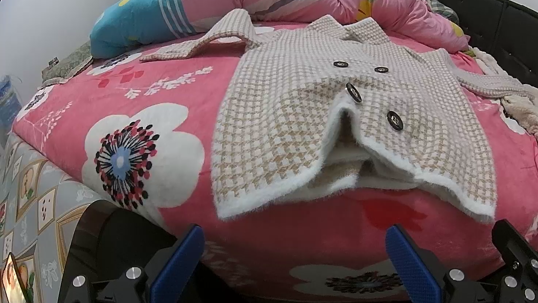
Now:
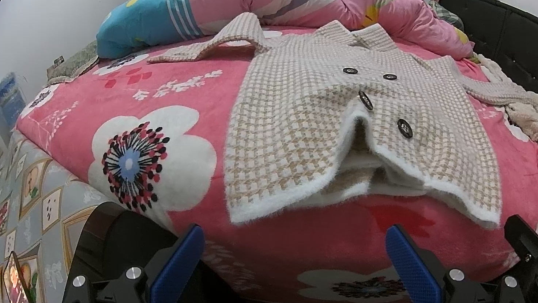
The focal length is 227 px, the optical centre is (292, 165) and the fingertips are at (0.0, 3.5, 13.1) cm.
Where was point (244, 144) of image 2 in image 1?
[231, 139]
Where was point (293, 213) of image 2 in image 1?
[279, 207]
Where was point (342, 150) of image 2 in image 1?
[327, 142]
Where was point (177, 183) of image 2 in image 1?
[168, 179]
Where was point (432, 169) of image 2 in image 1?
[423, 162]
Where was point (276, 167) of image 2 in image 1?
[262, 161]
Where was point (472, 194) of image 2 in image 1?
[466, 187]
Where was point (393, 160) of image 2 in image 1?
[381, 152]
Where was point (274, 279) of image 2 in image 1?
[268, 275]
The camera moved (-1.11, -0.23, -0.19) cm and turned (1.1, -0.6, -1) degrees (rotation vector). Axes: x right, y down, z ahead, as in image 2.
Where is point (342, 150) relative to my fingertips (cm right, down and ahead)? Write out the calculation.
In image 1: (327, 142)
Lens distortion: too large to triangulate
Depth ~ 20.4 cm
Right of the camera = (x - centre x) * depth / focal length = (342 - 292) * 20.4 / 227 = 4.5 cm
Down from the camera = (y - centre y) * depth / focal length = (150 - 165) * 20.4 / 227 = -1.3 cm
From the fingertips = (right, down, depth) - fingertips = (4.5, -1.3, 20.4) - (0.0, 3.5, 13.1) = (4.5, -4.8, 7.3) cm
Between the fingers? no
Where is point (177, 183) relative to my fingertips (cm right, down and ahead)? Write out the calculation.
In image 1: (168, 179)
Lens distortion: too large to triangulate
Depth ~ 23.9 cm
Right of the camera ~ -13.3 cm
Down from the camera ~ 2.1 cm
From the fingertips = (right, down, depth) - fingertips = (-13.3, 2.1, 23.9) - (0.0, 3.5, 13.1) = (-13.3, -1.4, 10.8) cm
Between the fingers? no
